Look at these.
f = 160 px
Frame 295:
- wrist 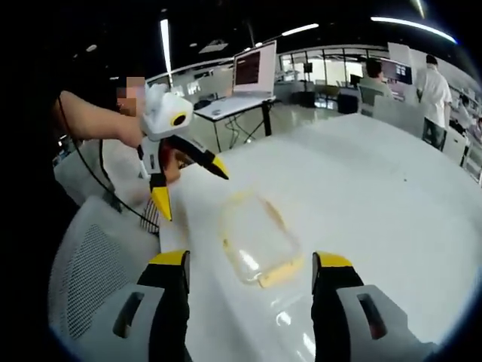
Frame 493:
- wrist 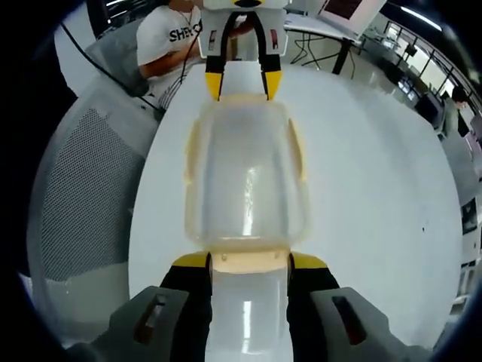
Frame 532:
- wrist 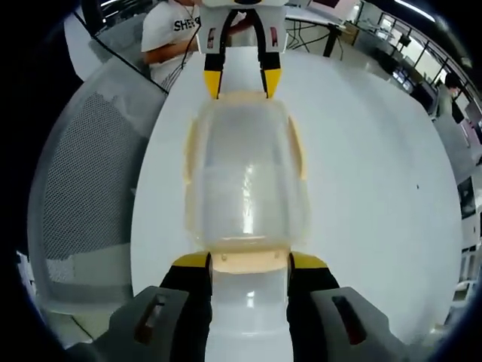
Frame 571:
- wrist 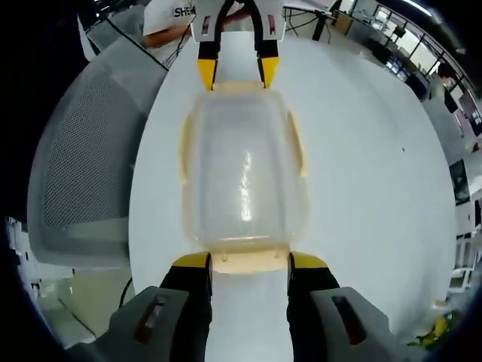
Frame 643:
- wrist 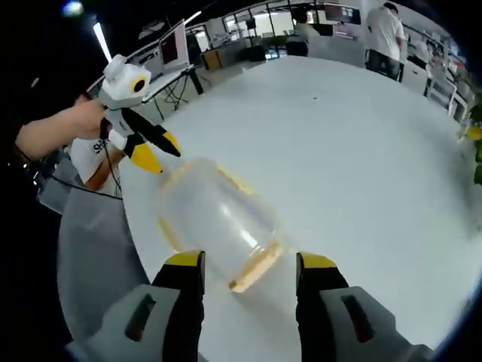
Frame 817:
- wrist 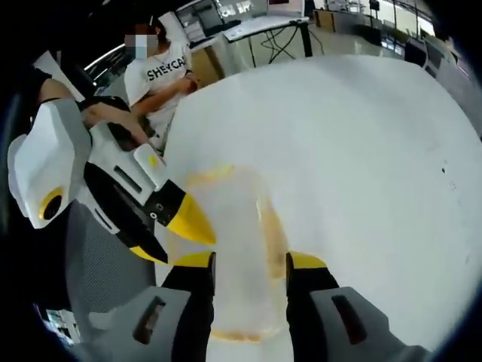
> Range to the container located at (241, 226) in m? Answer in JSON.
{"value_m": 0.214}
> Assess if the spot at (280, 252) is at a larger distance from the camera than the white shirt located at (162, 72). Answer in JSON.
{"value": false}
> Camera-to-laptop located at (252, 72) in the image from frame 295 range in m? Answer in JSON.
{"value_m": 0.584}
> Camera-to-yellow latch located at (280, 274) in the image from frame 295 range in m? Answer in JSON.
{"value_m": 0.194}
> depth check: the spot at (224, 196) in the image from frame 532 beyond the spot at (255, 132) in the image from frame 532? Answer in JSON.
{"value": false}
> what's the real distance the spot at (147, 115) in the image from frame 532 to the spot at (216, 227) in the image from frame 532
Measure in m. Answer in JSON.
{"value_m": 0.276}
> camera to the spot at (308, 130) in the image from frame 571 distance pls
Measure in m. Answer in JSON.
{"value_m": 0.246}
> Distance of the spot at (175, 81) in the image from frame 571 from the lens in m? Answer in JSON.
{"value_m": 0.280}
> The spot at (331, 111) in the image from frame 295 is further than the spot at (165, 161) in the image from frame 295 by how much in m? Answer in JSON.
{"value_m": 3.191}
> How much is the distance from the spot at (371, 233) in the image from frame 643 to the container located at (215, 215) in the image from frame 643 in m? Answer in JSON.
{"value_m": 0.244}
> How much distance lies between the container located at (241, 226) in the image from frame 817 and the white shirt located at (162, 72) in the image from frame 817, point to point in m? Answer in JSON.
{"value_m": 0.753}
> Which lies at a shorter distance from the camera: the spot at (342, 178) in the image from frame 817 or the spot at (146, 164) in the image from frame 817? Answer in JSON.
{"value": "spot at (146, 164) in the image from frame 817"}
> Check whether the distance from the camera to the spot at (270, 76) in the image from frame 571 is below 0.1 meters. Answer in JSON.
{"value": false}
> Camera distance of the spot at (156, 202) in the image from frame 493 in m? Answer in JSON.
{"value_m": 0.214}
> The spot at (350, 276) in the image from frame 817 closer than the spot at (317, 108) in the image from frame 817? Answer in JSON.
{"value": true}
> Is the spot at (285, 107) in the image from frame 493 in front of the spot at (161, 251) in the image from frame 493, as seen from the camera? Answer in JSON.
{"value": false}
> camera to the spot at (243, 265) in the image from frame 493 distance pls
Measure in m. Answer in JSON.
{"value_m": 0.115}
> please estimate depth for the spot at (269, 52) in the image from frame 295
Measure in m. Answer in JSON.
{"value_m": 0.468}
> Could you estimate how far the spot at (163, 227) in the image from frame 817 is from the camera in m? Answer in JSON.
{"value_m": 0.256}
